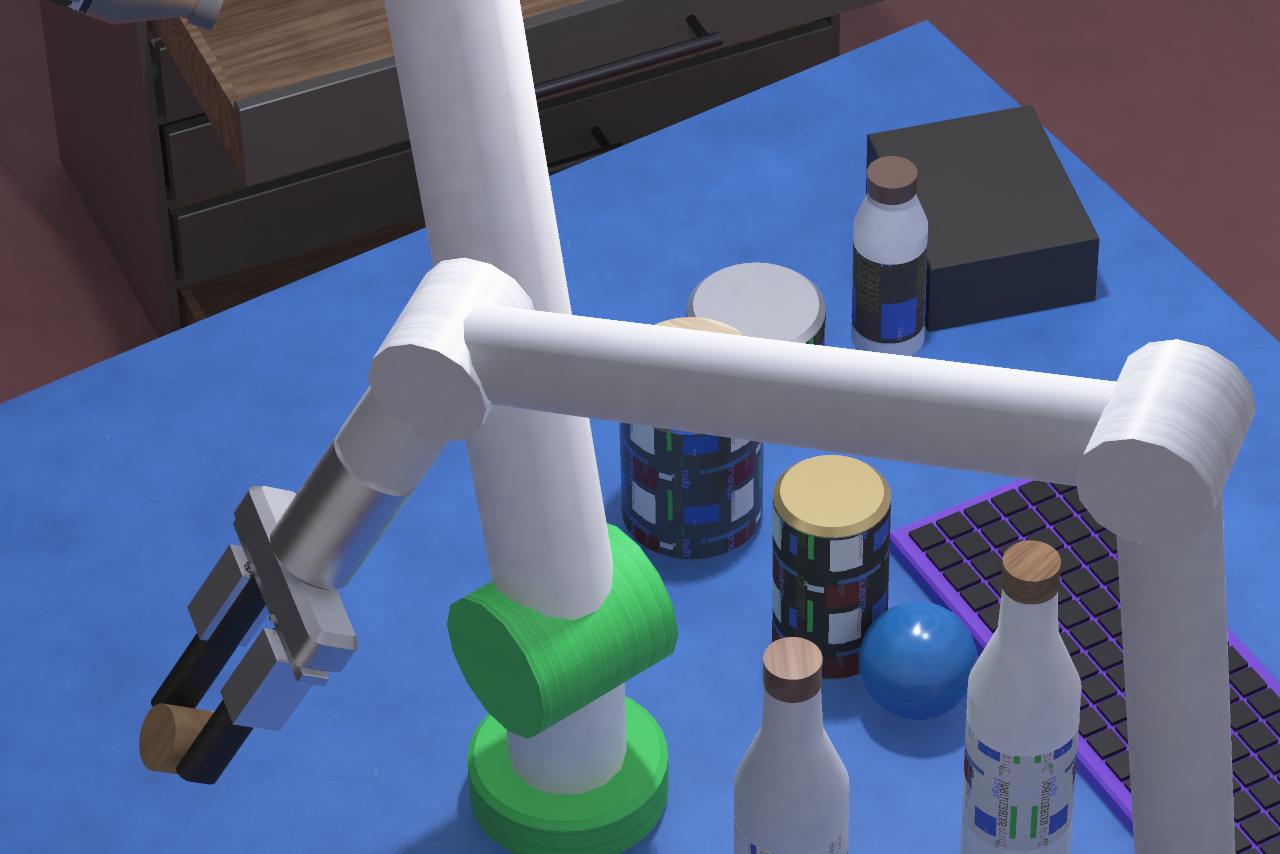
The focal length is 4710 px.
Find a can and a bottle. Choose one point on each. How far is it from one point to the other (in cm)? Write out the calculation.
Can: at (830, 557), depth: about 261.5 cm
Bottle: at (1022, 719), depth: about 246.9 cm
Difference in the image plane: about 12.5 cm
Depth difference = 261.5 - 246.9 = 14.6 cm
Straight-line distance = sqrt(difference in the image plane^2 + depth difference^2) = sqrt(12.5^2 + 14.6^2) = 19.2 cm
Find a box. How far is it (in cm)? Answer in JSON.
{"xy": [995, 217], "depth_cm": 289.9}
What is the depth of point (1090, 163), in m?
3.97
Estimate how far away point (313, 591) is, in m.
2.21
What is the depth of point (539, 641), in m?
2.48
